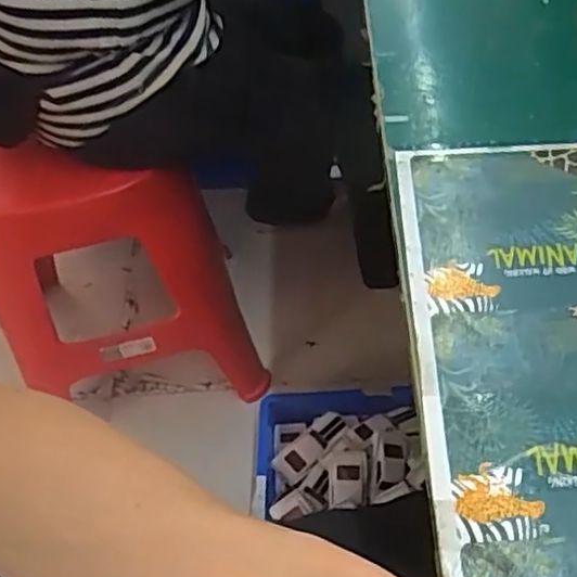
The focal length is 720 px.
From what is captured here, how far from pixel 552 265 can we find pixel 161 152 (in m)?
0.820

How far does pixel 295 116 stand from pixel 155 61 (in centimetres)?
21.2

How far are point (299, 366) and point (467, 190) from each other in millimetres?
934

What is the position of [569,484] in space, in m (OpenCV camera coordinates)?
(0.145, 0.101, 0.351)

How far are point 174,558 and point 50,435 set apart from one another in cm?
9.6

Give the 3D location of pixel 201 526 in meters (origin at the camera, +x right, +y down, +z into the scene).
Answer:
(-0.037, 0.103, 0.311)

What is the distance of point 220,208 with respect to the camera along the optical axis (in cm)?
155.1

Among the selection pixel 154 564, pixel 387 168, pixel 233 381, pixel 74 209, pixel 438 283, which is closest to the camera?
pixel 154 564

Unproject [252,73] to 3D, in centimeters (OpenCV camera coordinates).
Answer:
(-4.2, -27.6, 97.2)

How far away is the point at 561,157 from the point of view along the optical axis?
50.3 centimetres

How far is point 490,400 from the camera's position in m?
0.386

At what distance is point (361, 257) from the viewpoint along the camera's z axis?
1.358 meters

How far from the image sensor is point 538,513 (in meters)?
0.342

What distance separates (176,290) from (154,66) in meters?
0.334

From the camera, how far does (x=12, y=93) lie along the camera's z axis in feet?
2.867

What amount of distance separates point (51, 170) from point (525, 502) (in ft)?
2.544

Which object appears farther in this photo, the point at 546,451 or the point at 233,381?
the point at 233,381

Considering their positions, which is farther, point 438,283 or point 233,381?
point 233,381

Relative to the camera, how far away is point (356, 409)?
46.12 inches

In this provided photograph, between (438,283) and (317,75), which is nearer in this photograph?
(438,283)

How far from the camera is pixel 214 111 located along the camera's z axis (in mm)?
1009

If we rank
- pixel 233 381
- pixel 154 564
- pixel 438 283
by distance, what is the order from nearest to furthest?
pixel 154 564 → pixel 438 283 → pixel 233 381

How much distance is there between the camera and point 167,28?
33.01 inches
